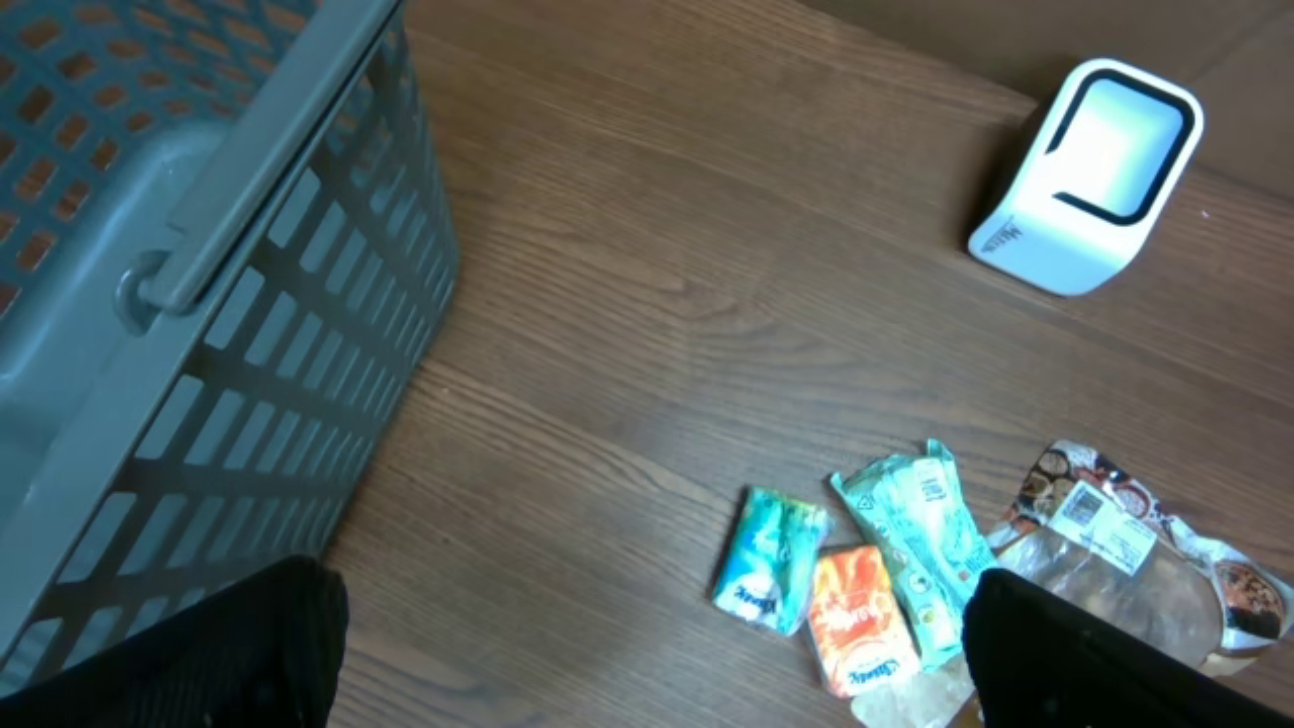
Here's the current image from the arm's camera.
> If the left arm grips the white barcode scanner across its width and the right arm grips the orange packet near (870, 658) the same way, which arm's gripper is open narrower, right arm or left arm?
Right arm.
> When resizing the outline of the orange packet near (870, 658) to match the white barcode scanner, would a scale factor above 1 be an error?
No.
